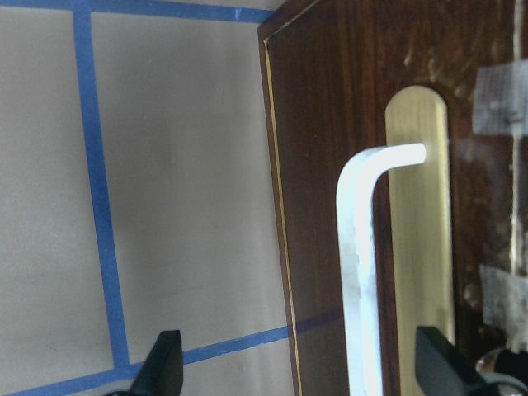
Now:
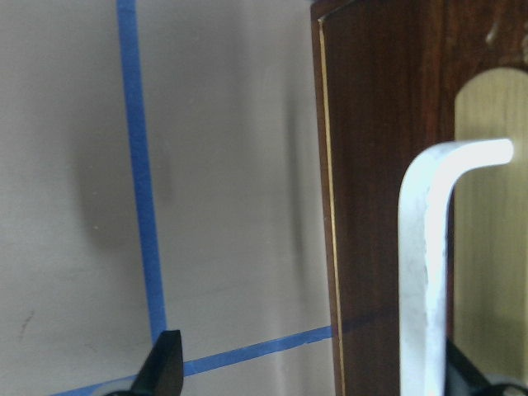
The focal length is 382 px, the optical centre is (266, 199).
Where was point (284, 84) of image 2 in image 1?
[234, 100]
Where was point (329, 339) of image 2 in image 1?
[286, 339]
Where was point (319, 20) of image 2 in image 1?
[264, 41]
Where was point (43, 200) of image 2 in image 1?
[5, 211]
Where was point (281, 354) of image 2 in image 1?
[239, 353]
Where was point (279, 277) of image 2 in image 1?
[234, 280]
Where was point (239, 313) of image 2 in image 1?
[196, 314]
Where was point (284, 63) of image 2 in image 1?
[233, 81]
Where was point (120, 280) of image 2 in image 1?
[80, 284]
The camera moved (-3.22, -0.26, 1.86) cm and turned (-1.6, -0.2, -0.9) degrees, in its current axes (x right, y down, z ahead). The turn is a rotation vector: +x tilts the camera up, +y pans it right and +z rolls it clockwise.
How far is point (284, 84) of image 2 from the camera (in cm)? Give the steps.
Match in image 1: (234, 100)
Lens distortion: small
With the camera's turn undone = (234, 100) rotated by (1.6, 0.2, 0.9) degrees = (237, 88)
Shift in x = 237 - 284 = -47 px
Pixels from centre = 237 - 266 = -29 px
Depth = (focal length · move right - pixels from centre · move ahead) / shift = (382 · (-3.22) - (-29) · 1.86) / (-47) = (-1230.04 - (-53.94)) / (-47) = -1176.1 / (-47) = 25.0 cm
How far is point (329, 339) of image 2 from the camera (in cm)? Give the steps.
Match in image 1: (286, 339)
Lens distortion: small
With the camera's turn undone = (286, 339) rotated by (1.6, 0.2, 0.9) degrees = (285, 327)
Shift in x = 285 - 329 = -44 px
Pixels from centre = 285 - 266 = 19 px
Depth = (focal length · move right - pixels from centre · move ahead) / shift = (382 · (-3.22) - 19 · 1.86) / (-44) = (-1230.04 - 35.34) / (-44) = -1265.38 / (-44) = 28.8 cm
